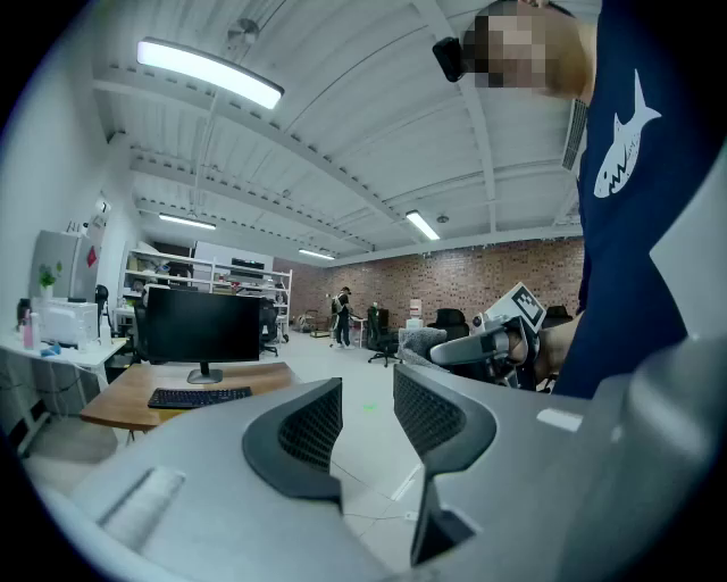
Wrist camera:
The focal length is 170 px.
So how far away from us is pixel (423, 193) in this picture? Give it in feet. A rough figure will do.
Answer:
8 feet.
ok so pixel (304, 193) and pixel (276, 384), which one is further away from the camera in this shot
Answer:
The farther one is pixel (304, 193).
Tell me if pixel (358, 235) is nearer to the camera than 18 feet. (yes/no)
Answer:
yes
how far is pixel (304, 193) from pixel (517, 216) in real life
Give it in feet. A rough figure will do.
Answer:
About 13 feet, straight-line.
